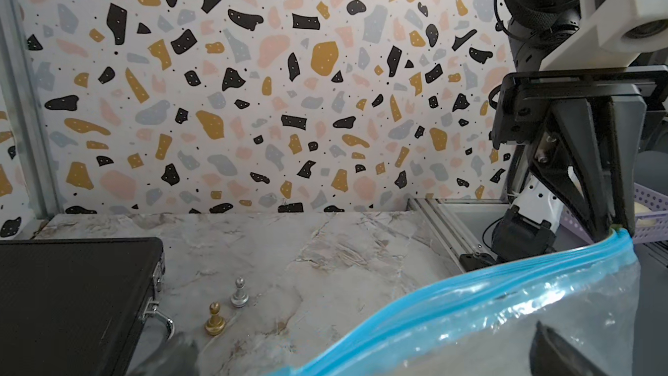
Q1. Which half of the photo could you skip when looking for the part of the black case located at x=16, y=336, right or left?
[1] left
[2] right
A1. [2] right

Q2. In the camera view, is neither 'the gripper is right of the silver chess pawn located at x=241, y=296' nor 'the silver chess pawn located at x=241, y=296 is left of the gripper' false?
[1] no
[2] yes
A2. [2] yes

Q3. Because of the gold chess pawn located at x=215, y=325, which side of the frame is the safe lane, right or left?
[1] right
[2] left
A3. [1] right

